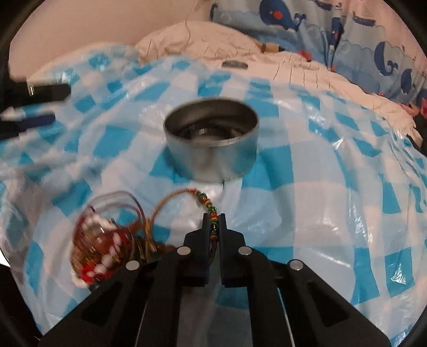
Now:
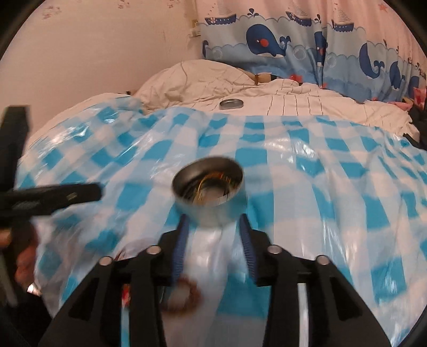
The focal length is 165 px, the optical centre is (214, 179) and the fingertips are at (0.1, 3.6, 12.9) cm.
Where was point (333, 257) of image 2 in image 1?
[355, 232]
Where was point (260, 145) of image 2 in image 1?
[269, 101]
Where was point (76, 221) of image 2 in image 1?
[47, 172]
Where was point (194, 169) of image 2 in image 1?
[193, 111]
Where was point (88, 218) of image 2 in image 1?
[60, 168]
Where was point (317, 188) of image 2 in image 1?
[338, 154]
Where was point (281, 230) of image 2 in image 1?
[302, 191]
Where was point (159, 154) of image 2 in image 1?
[152, 96]
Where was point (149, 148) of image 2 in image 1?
[141, 91]
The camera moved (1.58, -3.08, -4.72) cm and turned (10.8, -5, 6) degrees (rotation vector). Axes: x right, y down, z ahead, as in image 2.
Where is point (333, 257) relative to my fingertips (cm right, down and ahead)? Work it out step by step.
In image 1: (355, 232)
Lens distortion: too large to triangulate
Estimated depth ≈ 12.3 cm
Right of the camera ≈ 12.4 cm
Down from the camera ≈ 8.1 cm
From the fingertips = (right, down, depth) - fingertips = (12.4, 8.1, 12.3) - (0.1, 3.6, 12.9) = (12.3, 4.5, -0.6) cm
Is that point where the fingertips would close? no
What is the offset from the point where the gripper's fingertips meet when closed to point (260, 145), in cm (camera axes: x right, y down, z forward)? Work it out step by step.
In image 1: (269, 101)
Lens distortion: too large to triangulate
Estimated depth ≈ 31.3 cm
Right of the camera ≈ 9.1 cm
Down from the camera ≈ -6.8 cm
From the fingertips = (right, down, depth) - fingertips = (9.1, -6.8, 31.3) - (0.1, 3.6, 12.9) = (9.0, -10.4, 18.4) cm
Is that point where the fingertips would close? no
